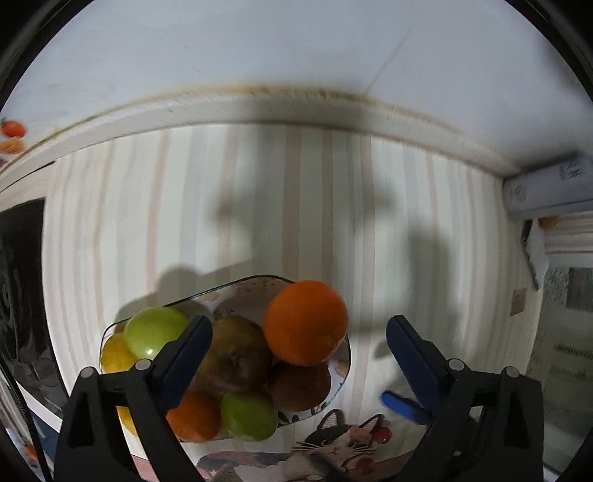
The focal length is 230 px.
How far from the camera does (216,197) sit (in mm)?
206

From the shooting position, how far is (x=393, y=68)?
0.129m

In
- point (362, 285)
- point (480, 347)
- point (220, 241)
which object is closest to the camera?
point (220, 241)

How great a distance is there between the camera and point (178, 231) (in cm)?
20.0

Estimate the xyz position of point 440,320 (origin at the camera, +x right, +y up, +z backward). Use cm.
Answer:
(18.5, -8.9, -24.4)

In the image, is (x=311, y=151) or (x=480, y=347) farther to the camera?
(x=480, y=347)

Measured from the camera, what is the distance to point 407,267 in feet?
0.771

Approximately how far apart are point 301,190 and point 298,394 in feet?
0.603

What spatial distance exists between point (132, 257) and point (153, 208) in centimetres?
5.7

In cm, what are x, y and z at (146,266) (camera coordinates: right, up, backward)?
(-15.4, -1.5, -19.5)

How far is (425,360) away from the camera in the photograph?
71 mm

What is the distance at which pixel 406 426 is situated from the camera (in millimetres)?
239

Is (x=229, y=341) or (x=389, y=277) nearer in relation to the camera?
(x=229, y=341)

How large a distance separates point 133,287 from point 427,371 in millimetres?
255

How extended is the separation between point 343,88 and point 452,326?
316 mm

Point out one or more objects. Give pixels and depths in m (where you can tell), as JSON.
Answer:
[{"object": "cat-print mat", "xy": [333, 445], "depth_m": 0.222}, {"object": "darker orange", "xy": [194, 418], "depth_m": 0.149}, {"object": "white appliance", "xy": [544, 192]}, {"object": "white wall ledge", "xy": [259, 111], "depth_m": 0.194}, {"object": "patterned plate", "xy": [343, 372], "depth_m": 0.213}, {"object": "bright orange", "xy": [305, 322]}]

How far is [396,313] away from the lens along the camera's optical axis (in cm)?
23.3

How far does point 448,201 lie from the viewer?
24.5cm
